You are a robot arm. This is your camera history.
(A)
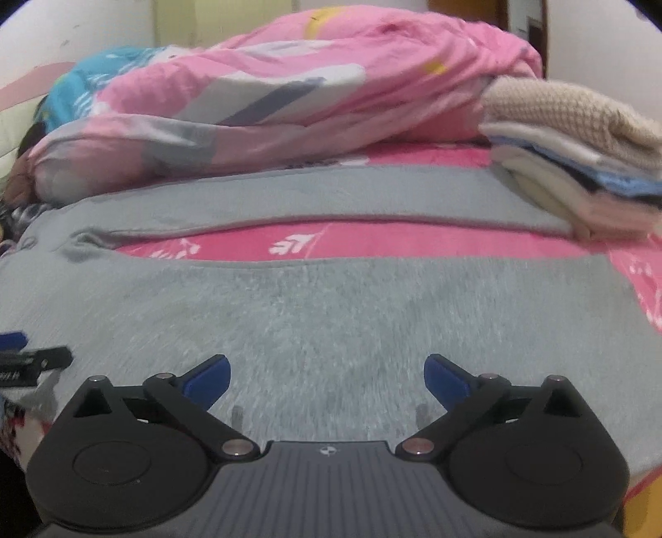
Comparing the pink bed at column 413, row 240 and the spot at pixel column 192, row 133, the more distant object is the spot at pixel column 192, row 133.
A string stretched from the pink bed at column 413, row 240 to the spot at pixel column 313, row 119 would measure 33.0 centimeters.
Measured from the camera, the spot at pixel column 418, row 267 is 26.6 centimeters away.
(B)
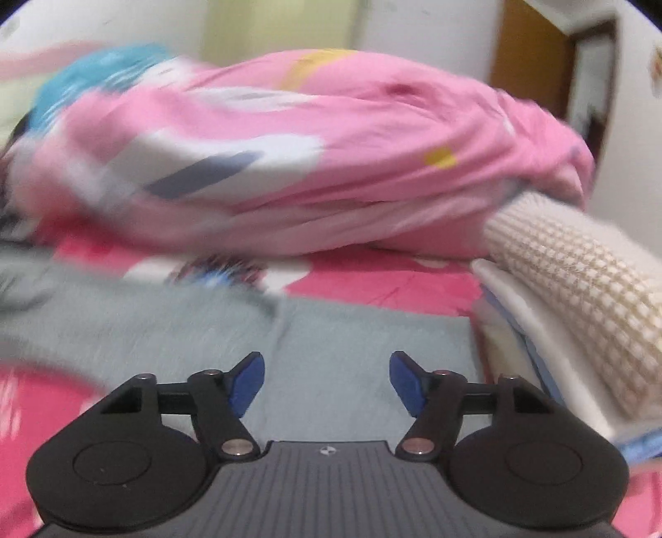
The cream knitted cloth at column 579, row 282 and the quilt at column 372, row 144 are 30.4 centimeters apart.
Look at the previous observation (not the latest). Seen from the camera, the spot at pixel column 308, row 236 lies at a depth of 33.6 centimeters.
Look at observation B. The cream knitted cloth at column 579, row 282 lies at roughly 16.9 centimeters from the camera.
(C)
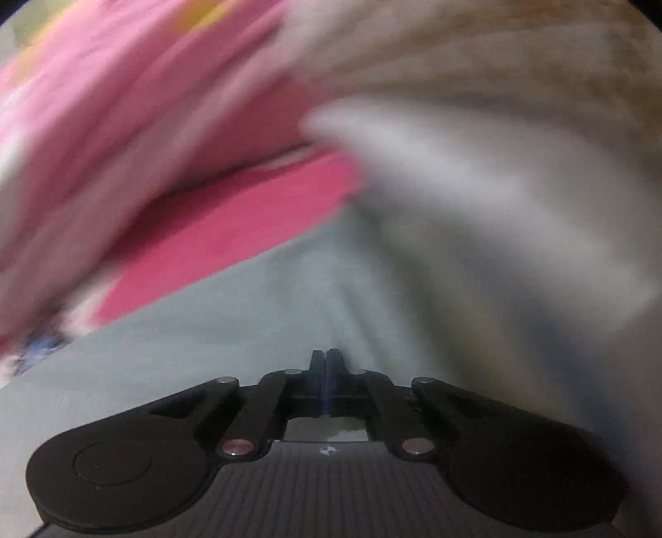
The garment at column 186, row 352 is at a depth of 20.9 centimeters.
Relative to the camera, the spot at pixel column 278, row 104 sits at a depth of 27.3 centimeters.
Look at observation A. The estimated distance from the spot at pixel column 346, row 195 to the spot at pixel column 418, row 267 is 18.9 centimeters.
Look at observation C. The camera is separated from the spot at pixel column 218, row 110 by 24.4 centimeters.
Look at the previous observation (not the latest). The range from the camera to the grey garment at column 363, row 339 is 34.9 centimeters.
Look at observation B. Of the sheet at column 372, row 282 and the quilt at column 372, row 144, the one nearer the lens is the quilt.
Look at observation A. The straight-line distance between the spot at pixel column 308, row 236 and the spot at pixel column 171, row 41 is 239.2 centimeters.
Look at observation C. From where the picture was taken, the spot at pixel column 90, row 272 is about 25.4 centimeters away.
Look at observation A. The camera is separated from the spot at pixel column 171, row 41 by 154.4 centimeters.
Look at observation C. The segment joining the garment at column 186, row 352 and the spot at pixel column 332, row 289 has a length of 11.9 centimeters.
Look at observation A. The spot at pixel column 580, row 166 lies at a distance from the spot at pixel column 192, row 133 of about 60.9 centimeters.
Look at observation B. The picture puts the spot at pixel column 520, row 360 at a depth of 24.6 centimeters.
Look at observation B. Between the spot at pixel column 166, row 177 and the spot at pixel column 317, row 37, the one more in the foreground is the spot at pixel column 166, row 177.
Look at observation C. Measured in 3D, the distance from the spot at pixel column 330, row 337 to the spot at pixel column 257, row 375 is 5.4 centimeters.
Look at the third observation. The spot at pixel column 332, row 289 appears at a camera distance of 22.8 centimeters.
